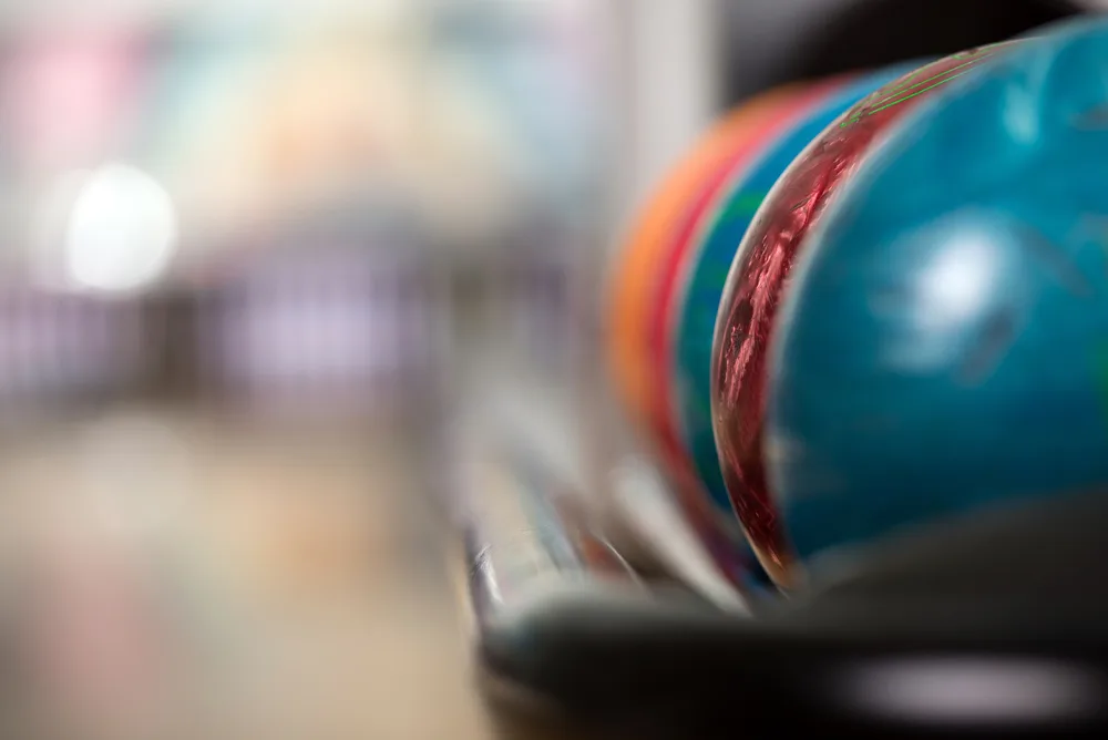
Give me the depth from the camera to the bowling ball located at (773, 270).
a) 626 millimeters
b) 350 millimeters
a
